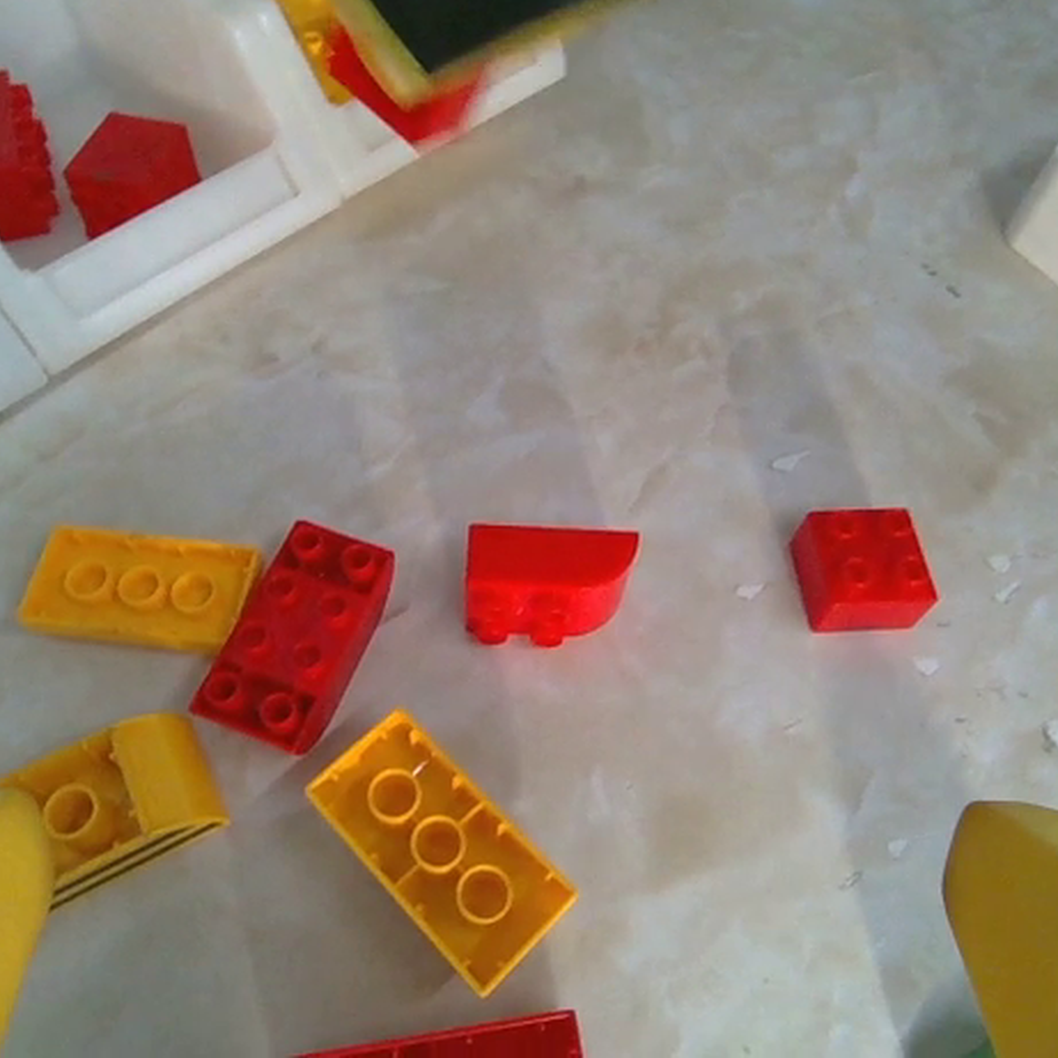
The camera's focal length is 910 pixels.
The answer for where the yellow brick near (437, 841) is vertically in the image relative to the red lego near (283, 668) is down.
the way the red lego near (283, 668) has to move sideways to be horizontally centred in the shot: right.
